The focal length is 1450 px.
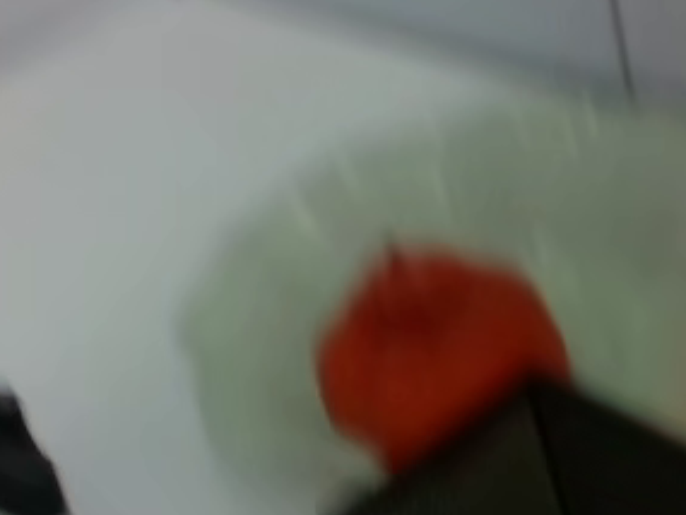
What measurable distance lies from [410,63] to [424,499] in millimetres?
462

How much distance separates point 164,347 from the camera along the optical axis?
2.018 feet

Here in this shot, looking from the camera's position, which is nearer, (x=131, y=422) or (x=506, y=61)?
(x=131, y=422)

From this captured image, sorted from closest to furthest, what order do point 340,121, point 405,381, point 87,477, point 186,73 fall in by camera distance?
point 405,381 < point 87,477 < point 340,121 < point 186,73

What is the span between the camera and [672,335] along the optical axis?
518mm

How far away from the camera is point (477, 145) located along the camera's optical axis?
59.6 centimetres

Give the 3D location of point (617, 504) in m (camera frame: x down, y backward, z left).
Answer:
(0.055, -0.322, -0.061)

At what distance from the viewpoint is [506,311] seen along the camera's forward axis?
0.48 metres

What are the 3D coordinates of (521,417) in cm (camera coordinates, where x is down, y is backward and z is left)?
(3.9, -35.2, -4.3)

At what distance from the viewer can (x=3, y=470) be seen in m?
0.41

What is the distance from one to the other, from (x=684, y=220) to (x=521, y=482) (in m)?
0.23

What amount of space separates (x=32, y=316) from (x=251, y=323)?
167 millimetres

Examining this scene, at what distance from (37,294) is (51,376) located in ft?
0.24

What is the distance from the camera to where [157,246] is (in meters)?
0.69

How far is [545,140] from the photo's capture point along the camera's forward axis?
58.7 cm

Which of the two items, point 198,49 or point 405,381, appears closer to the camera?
point 405,381

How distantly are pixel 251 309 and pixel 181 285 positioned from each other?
11.6 cm

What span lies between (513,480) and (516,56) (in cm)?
43.4

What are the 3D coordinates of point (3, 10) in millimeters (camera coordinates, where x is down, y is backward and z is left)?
(-153, -940, 211)

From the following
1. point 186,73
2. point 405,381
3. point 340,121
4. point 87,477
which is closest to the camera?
point 405,381

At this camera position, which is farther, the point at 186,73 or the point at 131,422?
the point at 186,73

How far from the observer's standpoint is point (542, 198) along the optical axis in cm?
58.7

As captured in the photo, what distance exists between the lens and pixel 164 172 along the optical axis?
0.75m
